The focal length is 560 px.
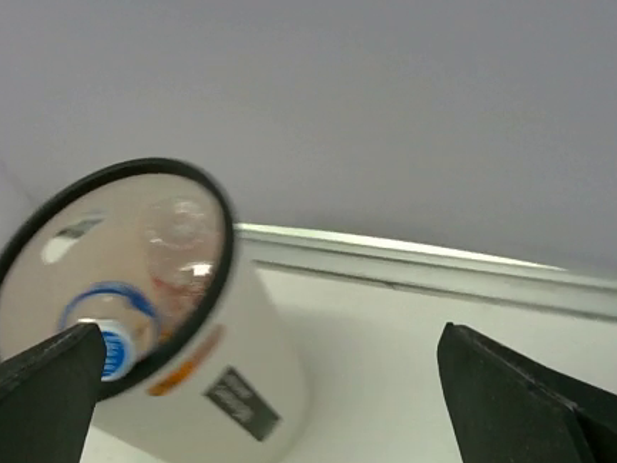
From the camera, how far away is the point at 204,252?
39.3 centimetres

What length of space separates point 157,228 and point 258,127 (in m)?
0.163

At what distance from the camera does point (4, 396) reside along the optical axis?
0.092 metres

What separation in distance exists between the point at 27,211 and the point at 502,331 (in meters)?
0.660

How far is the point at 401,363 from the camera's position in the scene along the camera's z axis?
52.7cm

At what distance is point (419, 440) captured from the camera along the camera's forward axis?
47.9cm

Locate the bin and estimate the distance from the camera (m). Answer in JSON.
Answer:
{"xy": [230, 416], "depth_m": 0.385}

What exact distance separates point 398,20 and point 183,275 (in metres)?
0.236

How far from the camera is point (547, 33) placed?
363 millimetres

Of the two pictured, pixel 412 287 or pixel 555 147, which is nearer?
pixel 555 147

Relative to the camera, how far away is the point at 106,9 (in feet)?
1.530

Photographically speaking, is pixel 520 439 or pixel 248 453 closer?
pixel 520 439

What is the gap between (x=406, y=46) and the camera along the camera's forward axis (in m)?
0.403

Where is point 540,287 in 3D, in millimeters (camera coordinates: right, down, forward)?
(218, 53, 542)

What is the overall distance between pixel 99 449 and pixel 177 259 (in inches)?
10.29

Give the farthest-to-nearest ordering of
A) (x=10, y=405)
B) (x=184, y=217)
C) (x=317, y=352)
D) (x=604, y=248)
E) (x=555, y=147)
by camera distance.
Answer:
(x=317, y=352)
(x=604, y=248)
(x=555, y=147)
(x=184, y=217)
(x=10, y=405)

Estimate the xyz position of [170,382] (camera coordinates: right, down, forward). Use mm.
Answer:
(-81, 88, 319)

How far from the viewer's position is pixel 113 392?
302mm
